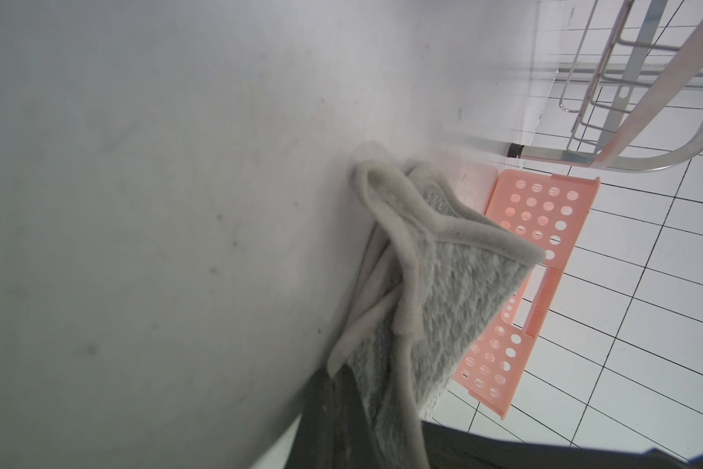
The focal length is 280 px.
the fabric seen at <445, 265> lateral displacement from the fingertips - Right: 5 centimeters.
side shift to align with the pink perforated plastic basket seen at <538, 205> - Right: 22 centimeters.
end effector approach distance the pink perforated plastic basket - 19 centimeters.
remaining end effector advance to the fabric seen at <445, 265> - 2 centimeters.
